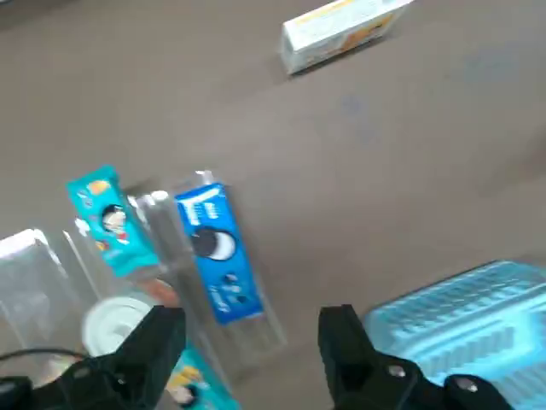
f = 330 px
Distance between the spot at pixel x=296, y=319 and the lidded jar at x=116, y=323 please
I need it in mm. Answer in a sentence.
That's roughly 274 mm.

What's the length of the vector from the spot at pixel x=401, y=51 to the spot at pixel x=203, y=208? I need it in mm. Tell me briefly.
Around 374 mm.

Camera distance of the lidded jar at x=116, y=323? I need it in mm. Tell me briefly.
About 327 mm from the camera.

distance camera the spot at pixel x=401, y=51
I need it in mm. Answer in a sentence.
I'd estimate 493 mm.

